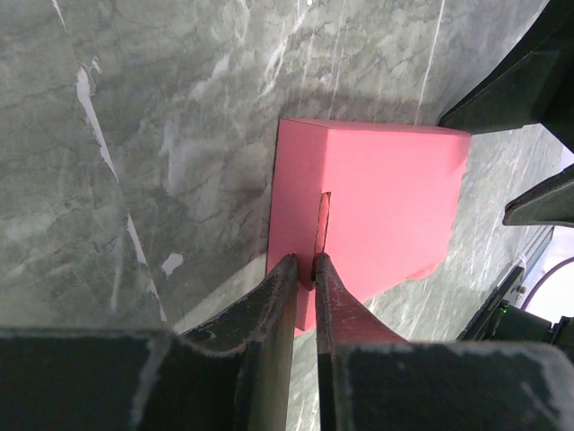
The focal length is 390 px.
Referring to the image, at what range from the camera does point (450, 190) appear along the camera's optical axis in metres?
0.21

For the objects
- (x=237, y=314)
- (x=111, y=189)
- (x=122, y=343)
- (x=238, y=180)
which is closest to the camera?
(x=122, y=343)

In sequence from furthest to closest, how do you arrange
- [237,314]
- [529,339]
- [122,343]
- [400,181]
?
[529,339], [400,181], [237,314], [122,343]

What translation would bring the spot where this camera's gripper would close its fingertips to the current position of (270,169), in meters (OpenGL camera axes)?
(-0.013, 0.036, -0.003)

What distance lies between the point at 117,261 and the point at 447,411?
111mm

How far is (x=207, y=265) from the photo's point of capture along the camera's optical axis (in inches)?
5.68

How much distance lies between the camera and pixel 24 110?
0.10 meters

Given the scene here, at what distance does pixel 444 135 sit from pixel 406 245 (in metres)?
0.06

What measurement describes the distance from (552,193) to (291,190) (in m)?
0.12

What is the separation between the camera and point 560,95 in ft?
0.74

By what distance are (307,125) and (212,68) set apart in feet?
0.12

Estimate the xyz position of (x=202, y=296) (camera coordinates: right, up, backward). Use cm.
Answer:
(-3.1, -3.0, -14.7)

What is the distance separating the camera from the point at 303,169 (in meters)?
0.14

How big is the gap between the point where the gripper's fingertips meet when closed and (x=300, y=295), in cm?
1.3

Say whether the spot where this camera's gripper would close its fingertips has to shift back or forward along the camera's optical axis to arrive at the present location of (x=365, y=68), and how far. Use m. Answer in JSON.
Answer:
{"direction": "forward", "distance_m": 0.025}

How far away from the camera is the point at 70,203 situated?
107 millimetres

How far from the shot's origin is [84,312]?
11.8 cm

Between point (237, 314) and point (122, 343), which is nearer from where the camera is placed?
point (122, 343)

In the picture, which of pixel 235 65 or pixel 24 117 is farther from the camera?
pixel 235 65

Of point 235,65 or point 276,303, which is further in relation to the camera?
point 235,65

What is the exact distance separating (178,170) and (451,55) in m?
0.18

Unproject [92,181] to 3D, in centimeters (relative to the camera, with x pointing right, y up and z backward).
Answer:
(-5.2, 0.9, -10.9)

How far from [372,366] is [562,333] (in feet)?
1.63

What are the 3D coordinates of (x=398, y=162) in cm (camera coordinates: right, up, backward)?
(4.9, 2.3, -16.5)

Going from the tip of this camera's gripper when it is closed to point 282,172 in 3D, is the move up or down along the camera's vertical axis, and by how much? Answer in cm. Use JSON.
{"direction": "up", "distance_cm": 3.5}

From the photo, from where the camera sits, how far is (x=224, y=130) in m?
0.13

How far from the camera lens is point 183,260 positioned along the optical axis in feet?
0.45
